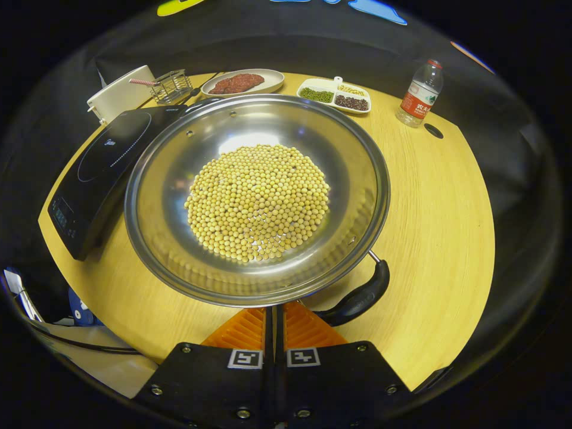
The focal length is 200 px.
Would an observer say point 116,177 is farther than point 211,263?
Yes

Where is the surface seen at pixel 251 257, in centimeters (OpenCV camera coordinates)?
(-3.1, 4.5, 16.9)

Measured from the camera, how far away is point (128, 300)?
0.167m

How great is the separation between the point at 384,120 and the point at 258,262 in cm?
39.3

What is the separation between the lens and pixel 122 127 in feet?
0.824

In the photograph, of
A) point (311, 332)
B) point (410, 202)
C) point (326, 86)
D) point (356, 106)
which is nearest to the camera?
point (311, 332)

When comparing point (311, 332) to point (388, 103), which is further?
point (388, 103)

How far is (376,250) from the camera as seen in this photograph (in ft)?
0.678

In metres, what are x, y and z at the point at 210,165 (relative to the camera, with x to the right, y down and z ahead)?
(-0.088, -0.066, 0.206)

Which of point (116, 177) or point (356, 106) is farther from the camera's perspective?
point (356, 106)

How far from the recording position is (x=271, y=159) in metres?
0.211

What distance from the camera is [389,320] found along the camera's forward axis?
167 millimetres

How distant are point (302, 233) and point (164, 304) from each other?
0.188 meters

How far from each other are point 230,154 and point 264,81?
0.357 meters

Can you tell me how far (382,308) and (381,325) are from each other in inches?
0.97

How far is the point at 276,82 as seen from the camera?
1.230 feet

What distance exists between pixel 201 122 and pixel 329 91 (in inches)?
12.74

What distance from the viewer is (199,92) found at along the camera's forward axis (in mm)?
368

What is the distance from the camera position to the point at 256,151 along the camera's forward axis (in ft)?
0.705

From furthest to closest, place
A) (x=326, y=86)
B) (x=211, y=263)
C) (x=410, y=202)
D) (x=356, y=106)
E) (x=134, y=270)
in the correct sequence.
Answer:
(x=326, y=86), (x=356, y=106), (x=410, y=202), (x=134, y=270), (x=211, y=263)

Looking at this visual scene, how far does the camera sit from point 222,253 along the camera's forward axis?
17.0 centimetres

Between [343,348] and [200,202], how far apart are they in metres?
0.193

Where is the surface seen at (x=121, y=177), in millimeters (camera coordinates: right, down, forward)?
(-236, -64, 198)
